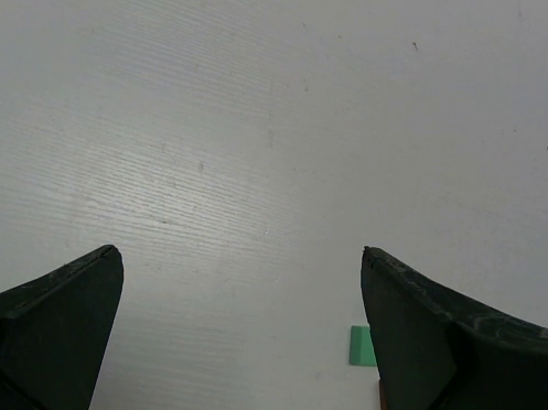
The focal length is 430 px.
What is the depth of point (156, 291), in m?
0.309
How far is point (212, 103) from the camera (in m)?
0.344
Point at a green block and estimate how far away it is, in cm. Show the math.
Pixel: (363, 355)
Endpoints: (362, 326), (362, 365)
Size in the image = 365 - 326 = 39 px
True size ≈ 3.1 cm
Distance = focal length · true size / size in the image = 430 · 3.1 / 39 = 34.2 cm
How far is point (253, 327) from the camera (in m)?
0.332
